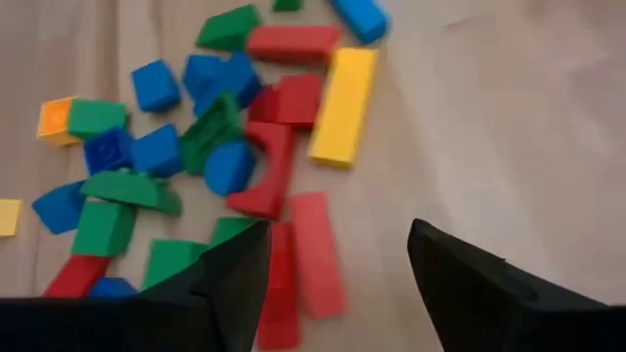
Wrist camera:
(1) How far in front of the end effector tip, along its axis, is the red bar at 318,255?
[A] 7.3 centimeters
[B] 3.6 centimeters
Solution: A
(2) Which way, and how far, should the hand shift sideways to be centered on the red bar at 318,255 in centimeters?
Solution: Left 0.8 centimeters
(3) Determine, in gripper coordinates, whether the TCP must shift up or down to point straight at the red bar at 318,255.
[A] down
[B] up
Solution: A
